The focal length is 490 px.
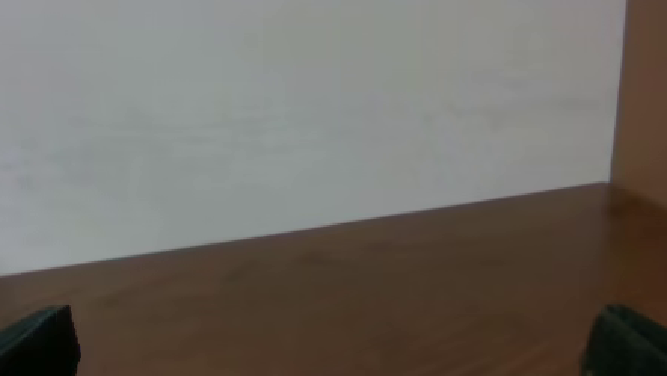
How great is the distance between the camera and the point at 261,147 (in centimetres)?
61.2

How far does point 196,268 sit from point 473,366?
33.3 centimetres

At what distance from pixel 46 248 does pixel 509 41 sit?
646 millimetres

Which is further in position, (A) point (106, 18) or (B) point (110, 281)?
(B) point (110, 281)

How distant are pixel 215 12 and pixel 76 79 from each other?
17.6 centimetres

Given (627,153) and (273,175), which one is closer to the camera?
(273,175)

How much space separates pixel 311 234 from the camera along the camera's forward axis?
2.127 feet

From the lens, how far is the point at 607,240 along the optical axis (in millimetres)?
580

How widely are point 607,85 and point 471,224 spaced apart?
28.0cm

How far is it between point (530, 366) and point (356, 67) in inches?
14.84

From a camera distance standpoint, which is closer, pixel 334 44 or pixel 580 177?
pixel 334 44

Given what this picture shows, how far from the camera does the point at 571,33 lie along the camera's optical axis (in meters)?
0.65

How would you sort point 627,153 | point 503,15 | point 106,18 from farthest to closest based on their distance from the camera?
point 627,153 → point 503,15 → point 106,18

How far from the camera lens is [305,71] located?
592 mm

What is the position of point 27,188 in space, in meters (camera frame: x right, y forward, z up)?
(-0.368, 0.566, 0.000)

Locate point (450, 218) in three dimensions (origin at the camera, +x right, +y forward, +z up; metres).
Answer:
(0.154, 0.664, -0.039)

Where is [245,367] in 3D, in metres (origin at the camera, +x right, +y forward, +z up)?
(-0.076, 0.418, -0.152)

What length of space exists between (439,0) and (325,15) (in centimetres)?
14.5

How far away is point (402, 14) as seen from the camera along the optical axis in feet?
1.96

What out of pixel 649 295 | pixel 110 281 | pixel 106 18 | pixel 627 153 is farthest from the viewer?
pixel 627 153

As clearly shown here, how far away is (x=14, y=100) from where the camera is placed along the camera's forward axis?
0.53 m

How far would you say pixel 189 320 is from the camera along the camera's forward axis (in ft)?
1.59

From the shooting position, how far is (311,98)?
1.986 feet
